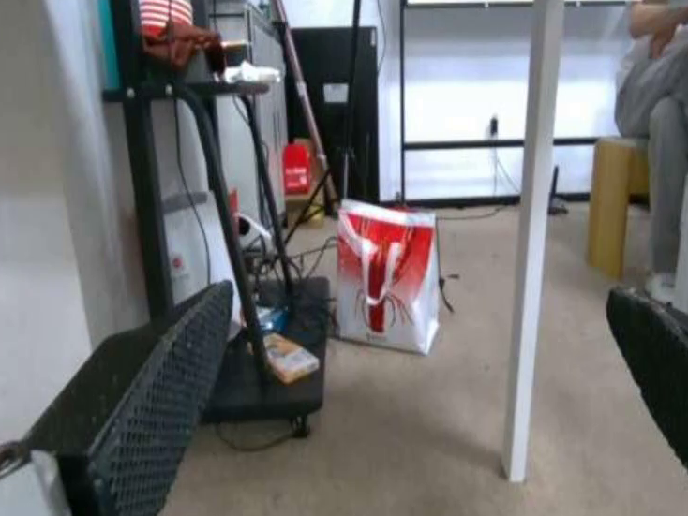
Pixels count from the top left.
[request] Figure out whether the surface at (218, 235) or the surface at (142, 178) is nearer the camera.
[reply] The surface at (142, 178) sits closer.
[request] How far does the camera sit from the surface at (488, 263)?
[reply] Maybe 1978 millimeters.
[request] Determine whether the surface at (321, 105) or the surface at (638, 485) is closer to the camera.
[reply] Going with the surface at (638, 485).
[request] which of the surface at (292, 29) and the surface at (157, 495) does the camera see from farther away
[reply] I'd go with the surface at (292, 29).
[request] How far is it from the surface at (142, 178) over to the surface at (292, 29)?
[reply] They're about 1930 millimeters apart.
